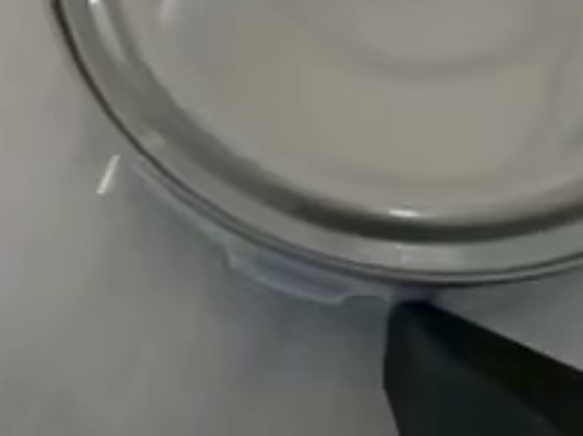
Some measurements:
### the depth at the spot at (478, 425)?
Somewhere near 3.6 inches.

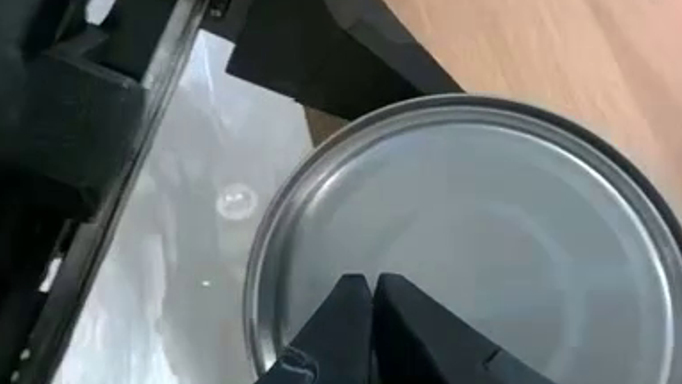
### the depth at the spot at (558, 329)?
Somewhere near 4.2 inches.

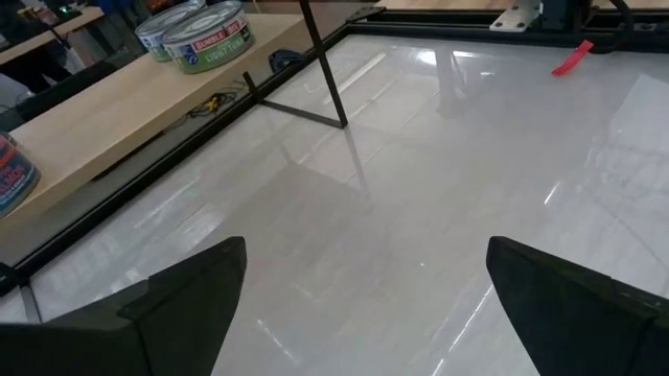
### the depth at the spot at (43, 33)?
Somewhere near 92.6 inches.

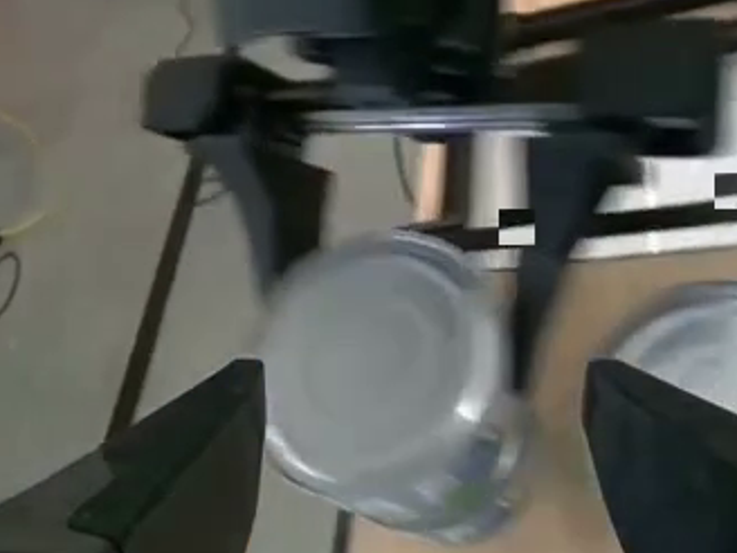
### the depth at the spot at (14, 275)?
Somewhere near 87.4 inches.

